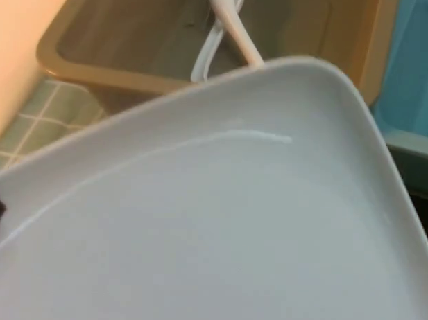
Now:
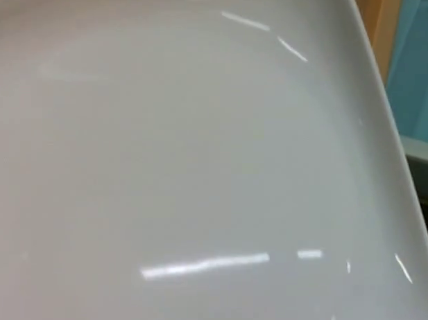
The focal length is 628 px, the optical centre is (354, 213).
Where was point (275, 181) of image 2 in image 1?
[272, 175]
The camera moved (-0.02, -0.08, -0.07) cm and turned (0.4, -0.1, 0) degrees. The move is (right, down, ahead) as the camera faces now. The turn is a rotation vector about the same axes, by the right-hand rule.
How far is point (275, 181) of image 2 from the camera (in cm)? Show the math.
In image 1: (272, 175)
Lens distortion: small
Corrected for the turn = (272, 175) rotated by (-0.4, 0.1, 0) degrees = (273, 179)
Disparity in x = 273 - 275 = -2 px, too small to triangulate
Depth by eye ≈ 28.7 cm
